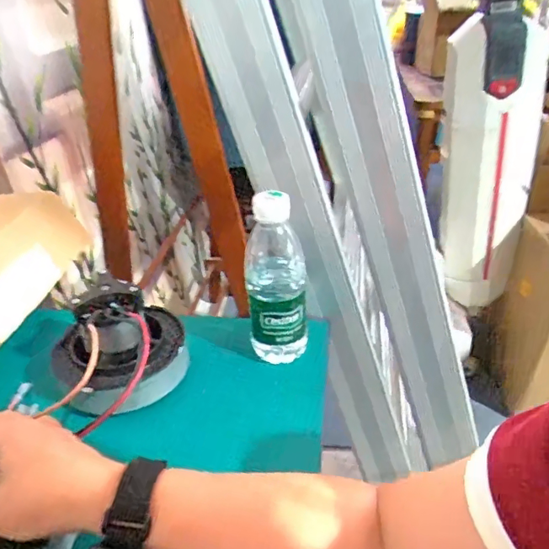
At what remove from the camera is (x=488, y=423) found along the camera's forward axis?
56.23 inches

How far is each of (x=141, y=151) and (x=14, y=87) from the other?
592mm

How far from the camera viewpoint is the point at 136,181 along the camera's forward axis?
1.53 m

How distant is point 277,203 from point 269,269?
0.261ft

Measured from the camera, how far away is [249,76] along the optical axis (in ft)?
1.53

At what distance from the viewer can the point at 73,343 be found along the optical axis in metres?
0.49

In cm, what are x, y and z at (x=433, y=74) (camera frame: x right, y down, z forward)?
(60.1, -75.8, 191.4)

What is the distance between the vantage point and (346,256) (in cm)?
57.3

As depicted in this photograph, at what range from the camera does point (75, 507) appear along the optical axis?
297 millimetres

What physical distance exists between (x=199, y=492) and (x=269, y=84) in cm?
35.1

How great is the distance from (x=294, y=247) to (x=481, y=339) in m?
1.21

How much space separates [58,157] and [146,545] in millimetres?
959

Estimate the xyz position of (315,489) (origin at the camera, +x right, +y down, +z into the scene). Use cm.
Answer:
(2.6, 13.9, 32.6)

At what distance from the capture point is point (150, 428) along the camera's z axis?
0.56 m

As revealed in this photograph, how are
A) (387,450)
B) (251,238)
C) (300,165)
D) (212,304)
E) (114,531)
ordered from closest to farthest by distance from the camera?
1. (114,531)
2. (251,238)
3. (300,165)
4. (387,450)
5. (212,304)

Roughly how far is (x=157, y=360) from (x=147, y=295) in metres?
1.04

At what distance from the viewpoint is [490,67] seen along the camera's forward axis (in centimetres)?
108.1

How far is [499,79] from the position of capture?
1109mm

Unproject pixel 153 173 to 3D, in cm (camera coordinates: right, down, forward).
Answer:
(-39.0, -32.5, 163.0)

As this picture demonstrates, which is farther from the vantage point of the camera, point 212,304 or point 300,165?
point 212,304

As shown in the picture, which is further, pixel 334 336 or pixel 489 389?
pixel 489 389

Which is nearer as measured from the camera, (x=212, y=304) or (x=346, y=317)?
(x=346, y=317)

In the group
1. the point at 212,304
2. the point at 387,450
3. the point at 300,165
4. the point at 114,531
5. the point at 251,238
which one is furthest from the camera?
the point at 212,304
